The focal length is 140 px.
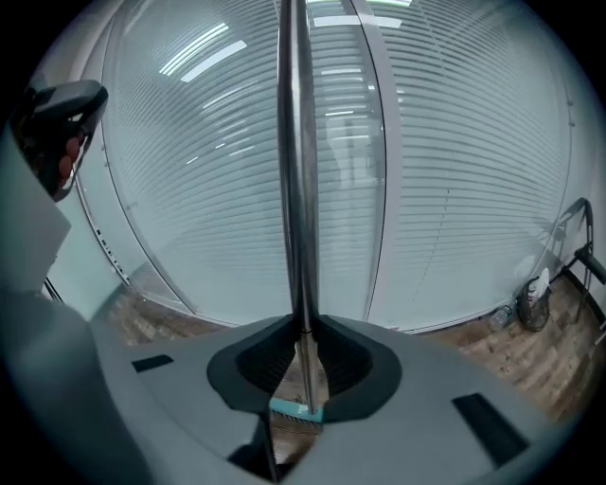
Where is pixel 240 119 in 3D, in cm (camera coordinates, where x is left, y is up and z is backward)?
(14.1, 27.1, -23.2)

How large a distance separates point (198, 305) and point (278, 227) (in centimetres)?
80.2

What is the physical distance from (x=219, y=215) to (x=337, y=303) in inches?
19.62

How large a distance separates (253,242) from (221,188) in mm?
173

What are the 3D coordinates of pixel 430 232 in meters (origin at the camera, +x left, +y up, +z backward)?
(-0.323, 0.035, -0.303)

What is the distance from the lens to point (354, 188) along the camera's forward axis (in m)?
0.288

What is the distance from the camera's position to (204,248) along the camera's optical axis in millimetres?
450

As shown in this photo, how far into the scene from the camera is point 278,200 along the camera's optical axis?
1.075 ft

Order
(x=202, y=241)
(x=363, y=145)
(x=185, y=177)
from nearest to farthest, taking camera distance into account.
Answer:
(x=363, y=145)
(x=185, y=177)
(x=202, y=241)

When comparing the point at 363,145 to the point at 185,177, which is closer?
the point at 363,145

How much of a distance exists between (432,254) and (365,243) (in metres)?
0.213

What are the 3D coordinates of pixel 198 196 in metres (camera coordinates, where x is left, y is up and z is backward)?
(0.308, 0.142, -0.342)

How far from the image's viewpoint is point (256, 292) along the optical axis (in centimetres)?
54.1

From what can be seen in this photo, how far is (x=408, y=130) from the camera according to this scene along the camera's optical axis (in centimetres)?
19.6

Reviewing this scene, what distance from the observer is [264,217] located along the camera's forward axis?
1.171 ft

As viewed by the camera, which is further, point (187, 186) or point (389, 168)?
point (187, 186)

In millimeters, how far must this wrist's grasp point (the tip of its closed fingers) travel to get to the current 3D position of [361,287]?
400

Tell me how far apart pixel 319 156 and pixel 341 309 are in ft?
1.704

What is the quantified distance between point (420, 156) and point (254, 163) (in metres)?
0.358

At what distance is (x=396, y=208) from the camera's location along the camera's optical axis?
0.287m

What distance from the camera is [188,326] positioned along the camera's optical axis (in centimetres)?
74.9

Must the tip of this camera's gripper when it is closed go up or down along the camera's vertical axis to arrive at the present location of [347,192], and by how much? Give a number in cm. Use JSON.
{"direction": "up", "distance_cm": 16.9}

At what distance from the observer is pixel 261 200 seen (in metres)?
0.333

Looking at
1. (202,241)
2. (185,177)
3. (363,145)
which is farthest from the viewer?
(202,241)

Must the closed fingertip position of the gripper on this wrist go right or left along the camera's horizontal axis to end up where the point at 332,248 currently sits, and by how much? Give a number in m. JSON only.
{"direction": "right", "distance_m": 0.080}

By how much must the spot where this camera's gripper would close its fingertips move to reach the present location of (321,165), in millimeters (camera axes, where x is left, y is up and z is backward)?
(-39, 220, -166)

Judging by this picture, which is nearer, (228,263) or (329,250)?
(329,250)
